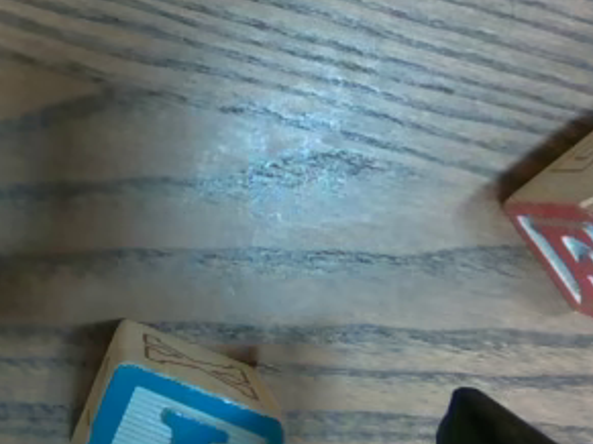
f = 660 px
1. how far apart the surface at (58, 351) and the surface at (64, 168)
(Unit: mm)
37
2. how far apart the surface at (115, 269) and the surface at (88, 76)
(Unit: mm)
39
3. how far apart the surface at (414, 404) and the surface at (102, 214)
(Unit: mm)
76
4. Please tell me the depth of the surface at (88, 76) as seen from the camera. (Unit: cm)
12.7
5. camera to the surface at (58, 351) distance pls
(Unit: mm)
128
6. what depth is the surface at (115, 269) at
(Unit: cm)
13.0
